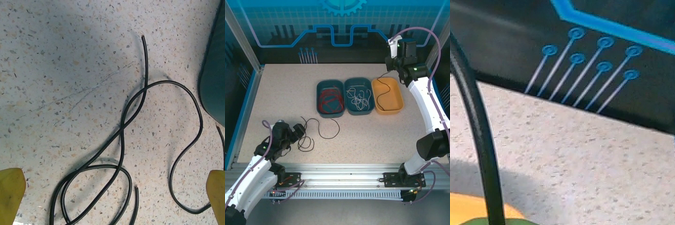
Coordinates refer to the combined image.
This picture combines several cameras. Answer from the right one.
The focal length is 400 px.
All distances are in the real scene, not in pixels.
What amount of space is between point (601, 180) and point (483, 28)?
24.4 centimetres

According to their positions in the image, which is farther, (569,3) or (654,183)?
(654,183)

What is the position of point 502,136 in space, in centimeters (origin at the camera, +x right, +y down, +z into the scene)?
(-7.7, 3.0, 50.7)

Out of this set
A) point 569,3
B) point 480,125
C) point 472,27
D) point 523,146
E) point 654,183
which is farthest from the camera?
point 654,183

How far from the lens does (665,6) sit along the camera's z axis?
0.44 metres

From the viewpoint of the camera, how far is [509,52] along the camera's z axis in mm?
499

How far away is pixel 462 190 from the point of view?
17.71 inches

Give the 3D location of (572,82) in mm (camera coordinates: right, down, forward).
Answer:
(11, -41, 543)

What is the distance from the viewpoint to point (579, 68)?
51.9 centimetres

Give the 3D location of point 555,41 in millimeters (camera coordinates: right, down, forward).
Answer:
(-9, -85, 483)

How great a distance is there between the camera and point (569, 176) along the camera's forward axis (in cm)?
51.6

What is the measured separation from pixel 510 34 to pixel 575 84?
0.12 m

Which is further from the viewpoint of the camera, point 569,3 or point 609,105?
point 609,105

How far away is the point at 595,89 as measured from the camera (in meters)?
0.55

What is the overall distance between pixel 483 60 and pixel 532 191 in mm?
177

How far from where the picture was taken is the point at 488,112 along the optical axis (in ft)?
1.70

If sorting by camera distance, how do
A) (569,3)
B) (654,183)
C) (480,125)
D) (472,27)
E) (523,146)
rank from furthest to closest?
(654,183) → (523,146) → (472,27) → (569,3) → (480,125)

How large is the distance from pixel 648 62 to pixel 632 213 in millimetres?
188

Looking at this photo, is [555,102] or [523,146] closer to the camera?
[523,146]

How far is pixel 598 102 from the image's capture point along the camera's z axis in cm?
57.6

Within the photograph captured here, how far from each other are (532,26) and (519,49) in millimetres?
44

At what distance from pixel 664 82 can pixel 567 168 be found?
0.16 meters

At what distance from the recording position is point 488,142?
77 mm
